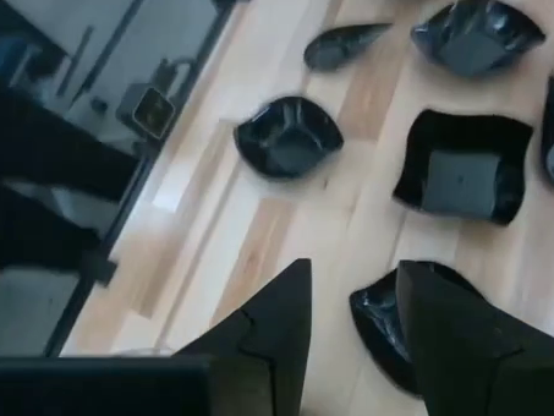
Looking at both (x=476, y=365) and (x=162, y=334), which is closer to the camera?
(x=476, y=365)

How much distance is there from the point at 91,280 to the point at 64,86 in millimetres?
1933

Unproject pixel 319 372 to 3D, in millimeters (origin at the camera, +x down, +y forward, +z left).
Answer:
(124, 296, -33)

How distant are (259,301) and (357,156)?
294 millimetres

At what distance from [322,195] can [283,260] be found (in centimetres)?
6.7

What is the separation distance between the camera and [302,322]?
3.35 inches

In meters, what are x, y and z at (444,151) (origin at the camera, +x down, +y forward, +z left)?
(-0.047, 0.315, -0.139)

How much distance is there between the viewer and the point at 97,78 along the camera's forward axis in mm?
1946

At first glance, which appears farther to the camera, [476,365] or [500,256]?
[500,256]

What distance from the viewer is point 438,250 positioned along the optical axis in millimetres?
297

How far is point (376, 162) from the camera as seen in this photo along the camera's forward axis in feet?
1.132

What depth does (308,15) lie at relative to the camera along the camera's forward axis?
1.463ft

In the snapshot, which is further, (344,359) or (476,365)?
(344,359)

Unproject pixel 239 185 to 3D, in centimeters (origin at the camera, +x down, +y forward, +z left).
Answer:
(-2.2, 39.1, 3.6)

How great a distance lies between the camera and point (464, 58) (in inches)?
13.16

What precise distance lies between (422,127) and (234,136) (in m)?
0.178

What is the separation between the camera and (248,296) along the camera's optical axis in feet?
1.122

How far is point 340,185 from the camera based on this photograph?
0.350 m

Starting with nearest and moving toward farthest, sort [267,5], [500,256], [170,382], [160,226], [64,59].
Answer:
[170,382] < [500,256] < [160,226] < [267,5] < [64,59]

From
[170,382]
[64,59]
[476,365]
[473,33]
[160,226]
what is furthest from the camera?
[64,59]

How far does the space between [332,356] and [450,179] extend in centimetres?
16.8

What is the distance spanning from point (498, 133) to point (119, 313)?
1.199 ft

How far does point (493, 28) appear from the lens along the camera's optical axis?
0.326 m
